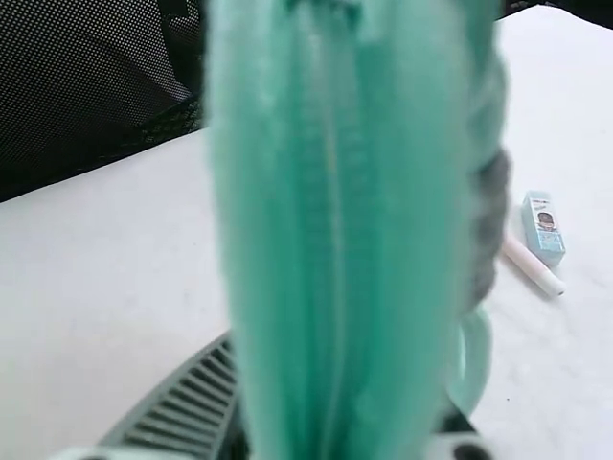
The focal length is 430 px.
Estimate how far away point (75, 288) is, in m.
0.283
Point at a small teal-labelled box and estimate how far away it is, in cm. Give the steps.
Position in the image: (543, 237)
Opposite edges: (526, 232), (557, 224)
Span in the image = √((557 − 526)² + (232 − 224)²) = 32 px
Physical span ≈ 1.8 cm
Distance from the camera = focal length × physical span ÷ span in the image = 430 × 1.8 ÷ 32 = 24.2 cm
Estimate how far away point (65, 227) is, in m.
0.320
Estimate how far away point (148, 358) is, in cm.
24.4
